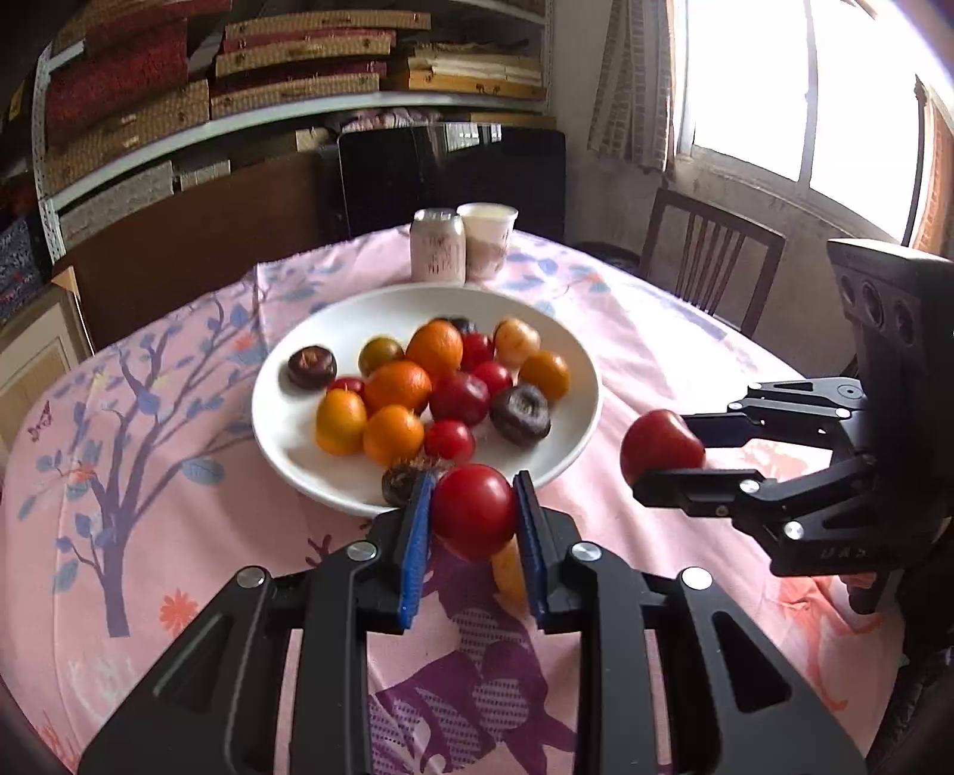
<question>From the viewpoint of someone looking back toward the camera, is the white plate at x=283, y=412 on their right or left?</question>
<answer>right</answer>
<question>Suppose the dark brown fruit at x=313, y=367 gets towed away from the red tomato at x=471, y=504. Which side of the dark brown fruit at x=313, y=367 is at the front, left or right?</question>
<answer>left</answer>
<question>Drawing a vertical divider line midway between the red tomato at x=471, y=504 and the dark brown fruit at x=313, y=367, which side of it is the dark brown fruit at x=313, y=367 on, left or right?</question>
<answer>left</answer>
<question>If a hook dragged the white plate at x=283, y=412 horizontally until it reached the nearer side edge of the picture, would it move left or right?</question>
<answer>left</answer>
